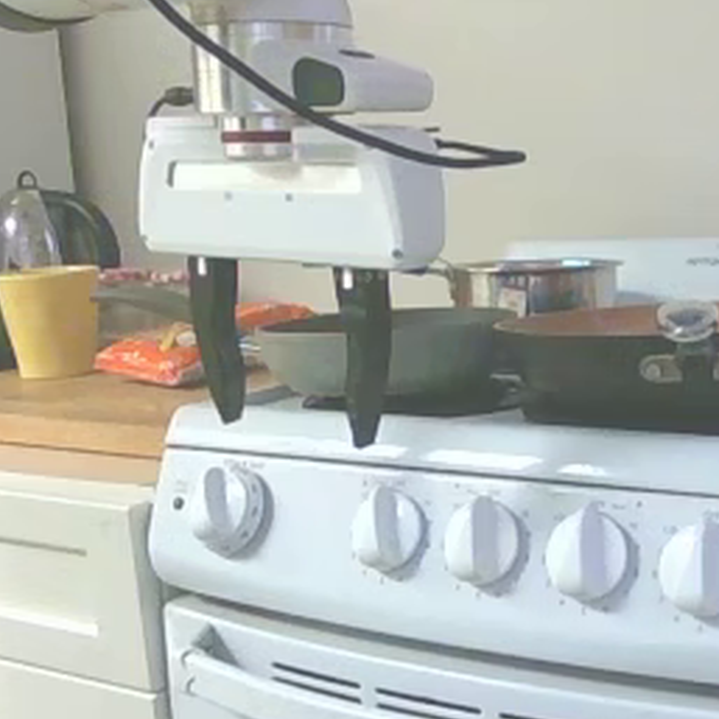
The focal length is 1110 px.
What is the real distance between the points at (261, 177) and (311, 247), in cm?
5.1
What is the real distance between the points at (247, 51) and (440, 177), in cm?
11.6
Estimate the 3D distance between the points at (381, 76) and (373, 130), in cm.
2.7
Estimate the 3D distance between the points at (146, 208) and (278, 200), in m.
0.104
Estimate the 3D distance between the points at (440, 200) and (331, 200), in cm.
5.7
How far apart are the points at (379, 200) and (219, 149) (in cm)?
11.4
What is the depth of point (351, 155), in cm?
56.7
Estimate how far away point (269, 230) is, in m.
0.600
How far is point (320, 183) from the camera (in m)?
0.581
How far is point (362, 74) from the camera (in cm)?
54.1
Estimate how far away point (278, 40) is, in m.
0.561
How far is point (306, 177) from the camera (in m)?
0.585
